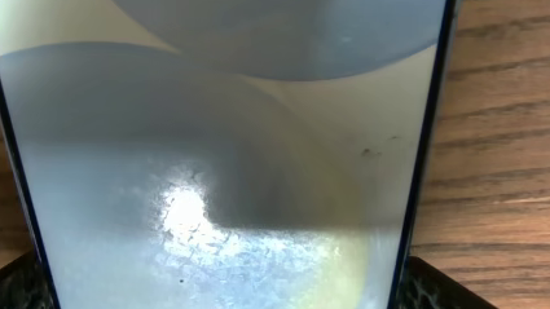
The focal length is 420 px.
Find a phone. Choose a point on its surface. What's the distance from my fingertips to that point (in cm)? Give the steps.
Where the fingertips would meet: pixel (227, 275), depth ≈ 9.5 cm
Phone: pixel (214, 58), depth ≈ 6.9 cm
Ahead = object depth - fingertip depth = 6.9 - 9.5 = -2.6 cm
Right of the fingertips ≈ -0.2 cm
Down from the fingertips ≈ -4.5 cm
Straight-line distance = √(ahead² + right² + down²) = √((-2.6)² + (-0.2)² + (-4.5)²) = 5.2 cm
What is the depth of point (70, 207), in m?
0.080
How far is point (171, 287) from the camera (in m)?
0.089
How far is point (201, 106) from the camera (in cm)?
7.2
